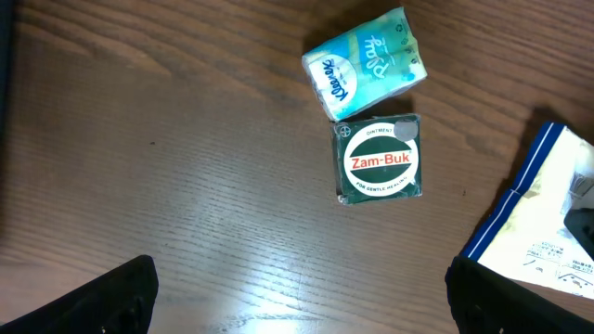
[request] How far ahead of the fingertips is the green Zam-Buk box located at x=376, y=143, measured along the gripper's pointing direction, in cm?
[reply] 13.7 centimeters along the approach axis.
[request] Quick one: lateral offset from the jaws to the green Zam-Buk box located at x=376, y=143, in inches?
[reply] Roughly 2.2 inches right.
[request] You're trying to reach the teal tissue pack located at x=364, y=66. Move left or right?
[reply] Right, no doubt.
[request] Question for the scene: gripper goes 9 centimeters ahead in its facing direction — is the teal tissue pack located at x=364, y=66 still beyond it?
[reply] yes
